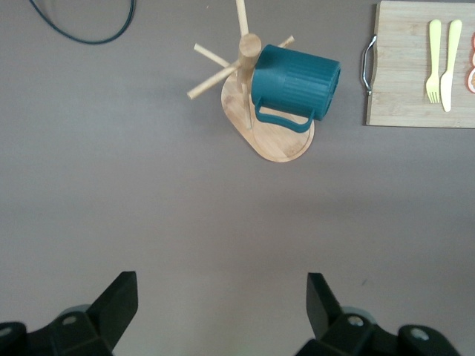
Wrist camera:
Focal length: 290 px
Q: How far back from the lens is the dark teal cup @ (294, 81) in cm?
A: 33.9 centimetres
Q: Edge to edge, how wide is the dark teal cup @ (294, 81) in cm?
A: 9.7 centimetres
